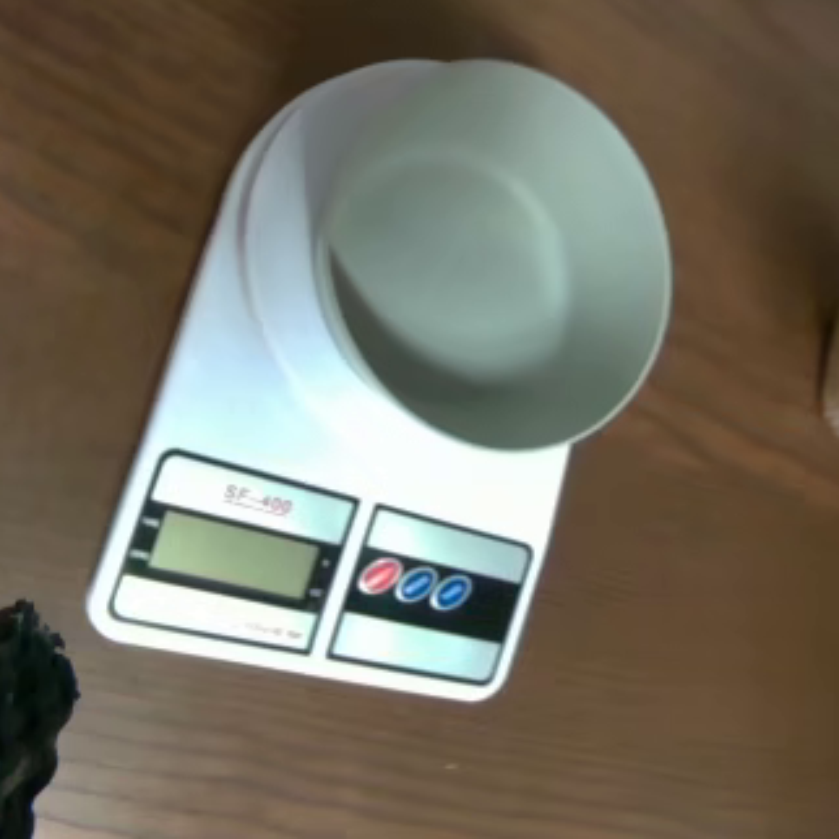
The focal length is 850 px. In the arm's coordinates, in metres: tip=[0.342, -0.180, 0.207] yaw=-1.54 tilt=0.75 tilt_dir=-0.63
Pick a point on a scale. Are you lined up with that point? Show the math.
Scale: at (329, 538)
Spot straight below the gripper: (162, 535)
Gap right in the picture ≈ 0.054 m
Gap up in the picture ≈ -0.002 m
Picture right, in the arm's axes = (cos(yaw), sin(yaw)) = (cos(-1.54), sin(-1.54)) = (0.031, -1.000)
Picture up, in the arm's axes = (-sin(yaw), cos(yaw)) = (1.000, 0.031)
Move = gap right · picture right + gap up · picture up = 0.054 · (0.031, -1.000) + (-0.002) · (1.000, 0.031) = (0.000, -0.054) m
Target = tip + move = (0.342, -0.180) + (0.000, -0.054) = (0.342, -0.234) m
Distance to move = √(0.000² + (-0.054)²) = 0.054 m
Lined up (within 0.02 m)? 0.054 ≥ 0.02, so no
